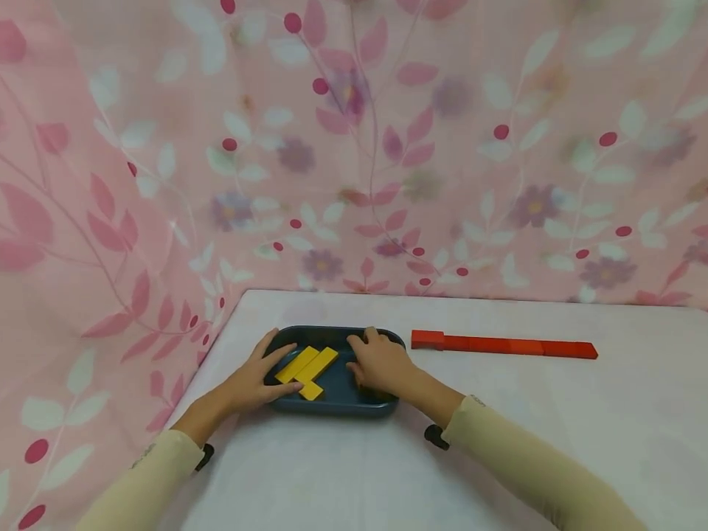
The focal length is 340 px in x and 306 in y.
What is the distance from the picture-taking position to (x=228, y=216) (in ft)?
2.25

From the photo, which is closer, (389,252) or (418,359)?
(418,359)

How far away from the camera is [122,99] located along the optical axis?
1.520 ft

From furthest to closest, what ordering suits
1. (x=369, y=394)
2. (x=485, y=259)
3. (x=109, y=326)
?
(x=485, y=259)
(x=369, y=394)
(x=109, y=326)

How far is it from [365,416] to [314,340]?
0.18 m

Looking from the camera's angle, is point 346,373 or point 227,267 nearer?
point 346,373

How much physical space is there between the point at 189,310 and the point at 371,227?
1.184 feet

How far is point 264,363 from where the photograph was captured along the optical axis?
564 mm

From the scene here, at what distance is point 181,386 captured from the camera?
61.0cm

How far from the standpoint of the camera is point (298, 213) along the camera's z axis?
68.6 cm

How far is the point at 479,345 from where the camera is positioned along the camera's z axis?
25.07 inches

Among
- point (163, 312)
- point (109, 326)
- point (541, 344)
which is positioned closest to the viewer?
point (109, 326)

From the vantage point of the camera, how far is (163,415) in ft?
1.82

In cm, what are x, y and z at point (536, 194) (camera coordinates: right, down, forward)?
(32.1, -13.7, 60.4)

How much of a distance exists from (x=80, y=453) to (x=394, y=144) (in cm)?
62.0

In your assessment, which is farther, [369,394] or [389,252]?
[389,252]

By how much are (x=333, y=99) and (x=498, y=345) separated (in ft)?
1.79

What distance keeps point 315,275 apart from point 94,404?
0.46 metres

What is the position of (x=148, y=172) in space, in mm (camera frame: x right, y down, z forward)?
(-311, -156, 522)

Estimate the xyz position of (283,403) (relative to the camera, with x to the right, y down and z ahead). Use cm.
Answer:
(-11.3, 24.7, 55.7)

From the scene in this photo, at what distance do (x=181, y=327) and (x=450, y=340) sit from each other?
463 mm

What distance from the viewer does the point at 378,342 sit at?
1.823 feet

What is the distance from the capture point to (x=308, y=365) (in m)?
0.62
